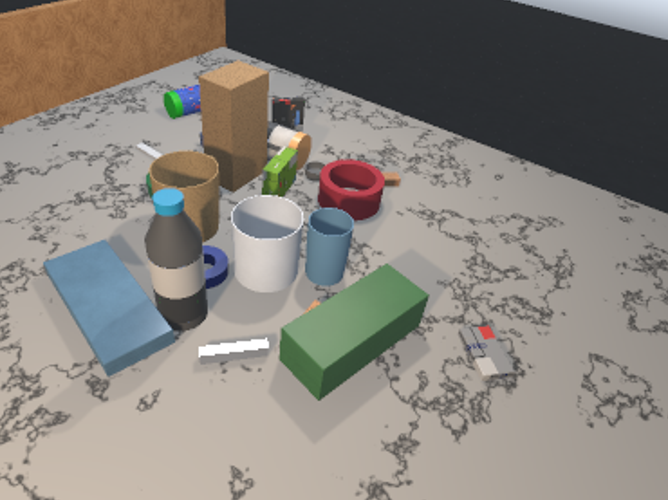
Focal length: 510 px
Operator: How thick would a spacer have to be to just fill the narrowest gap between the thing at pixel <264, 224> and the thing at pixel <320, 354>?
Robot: ~0.084 meters.
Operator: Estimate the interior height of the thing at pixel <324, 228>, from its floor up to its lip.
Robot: ~0.085 meters.
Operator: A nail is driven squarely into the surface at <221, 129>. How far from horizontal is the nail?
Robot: ~0°.
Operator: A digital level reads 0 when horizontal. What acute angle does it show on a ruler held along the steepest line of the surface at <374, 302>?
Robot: ~0°.
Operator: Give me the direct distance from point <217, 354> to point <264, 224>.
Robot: ~0.206 meters.
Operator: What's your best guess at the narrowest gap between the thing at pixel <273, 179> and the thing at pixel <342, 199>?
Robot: ~0.049 meters.
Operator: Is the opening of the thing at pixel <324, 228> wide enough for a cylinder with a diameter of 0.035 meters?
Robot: Yes.
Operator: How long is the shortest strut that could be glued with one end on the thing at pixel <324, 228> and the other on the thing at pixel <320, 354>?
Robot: ~0.047 meters.
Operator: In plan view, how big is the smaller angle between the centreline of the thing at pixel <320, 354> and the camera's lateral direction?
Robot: ~43°.
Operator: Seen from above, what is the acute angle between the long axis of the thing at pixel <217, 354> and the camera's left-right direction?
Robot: ~14°.
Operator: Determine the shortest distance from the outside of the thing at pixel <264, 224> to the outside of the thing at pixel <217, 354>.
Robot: ~0.088 meters.
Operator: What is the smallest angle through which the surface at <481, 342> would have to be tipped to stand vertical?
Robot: ~89°.
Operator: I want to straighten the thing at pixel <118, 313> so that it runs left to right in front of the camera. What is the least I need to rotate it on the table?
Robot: ~49°.
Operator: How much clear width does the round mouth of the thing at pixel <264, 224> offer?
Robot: ~0.089 meters.
